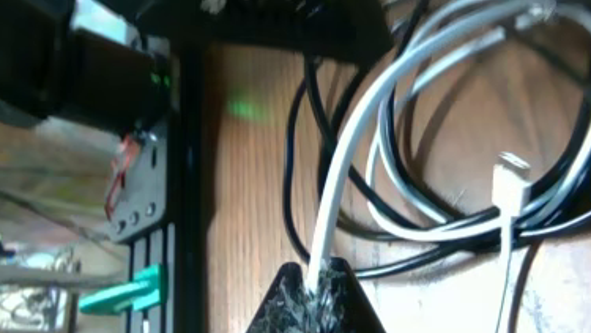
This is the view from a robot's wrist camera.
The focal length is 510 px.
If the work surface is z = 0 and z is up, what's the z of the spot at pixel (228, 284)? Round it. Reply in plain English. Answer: It's 0 cm up.
